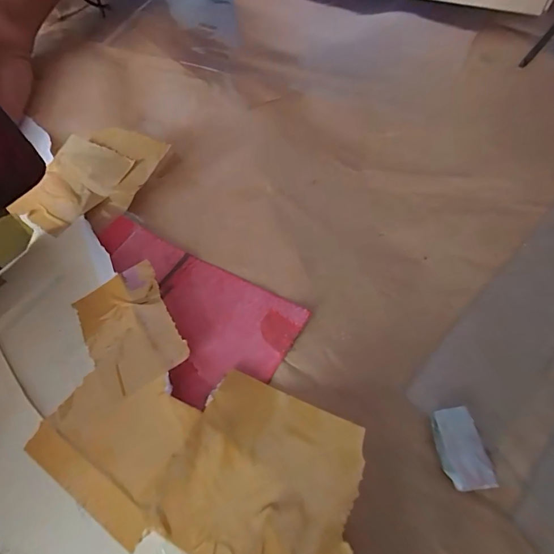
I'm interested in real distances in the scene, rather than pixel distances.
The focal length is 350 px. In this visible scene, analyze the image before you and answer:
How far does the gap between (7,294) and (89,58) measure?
7.95 inches

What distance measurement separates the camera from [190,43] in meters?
0.27

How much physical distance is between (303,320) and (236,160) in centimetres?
10.1

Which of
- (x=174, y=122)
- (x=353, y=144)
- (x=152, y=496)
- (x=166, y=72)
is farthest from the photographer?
(x=166, y=72)

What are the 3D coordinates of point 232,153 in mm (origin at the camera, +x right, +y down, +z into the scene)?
(-24, -66, 187)

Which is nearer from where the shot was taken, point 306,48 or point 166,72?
point 166,72

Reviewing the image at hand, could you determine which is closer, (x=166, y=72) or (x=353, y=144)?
(x=353, y=144)

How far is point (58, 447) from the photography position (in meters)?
0.11

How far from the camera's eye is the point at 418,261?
0.473ft

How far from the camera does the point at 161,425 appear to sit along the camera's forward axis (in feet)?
0.35

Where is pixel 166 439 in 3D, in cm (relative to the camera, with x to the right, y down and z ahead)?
(-3.4, 4.9, 10.6)

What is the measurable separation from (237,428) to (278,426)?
1.3 cm

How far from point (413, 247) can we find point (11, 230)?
0.567 feet

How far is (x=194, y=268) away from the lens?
14.7 centimetres

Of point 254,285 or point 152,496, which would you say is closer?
point 152,496

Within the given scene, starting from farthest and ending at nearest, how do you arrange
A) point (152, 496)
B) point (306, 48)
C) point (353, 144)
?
1. point (306, 48)
2. point (353, 144)
3. point (152, 496)

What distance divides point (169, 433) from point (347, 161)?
14.7 cm

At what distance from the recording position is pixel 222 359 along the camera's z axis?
0.400ft

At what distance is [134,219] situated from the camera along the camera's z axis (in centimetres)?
16.2

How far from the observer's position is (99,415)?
0.369 ft

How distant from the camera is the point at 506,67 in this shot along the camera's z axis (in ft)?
0.73

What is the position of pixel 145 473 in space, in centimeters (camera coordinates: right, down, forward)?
(-3.8, 5.8, 10.2)

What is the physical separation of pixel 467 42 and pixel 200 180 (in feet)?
0.65
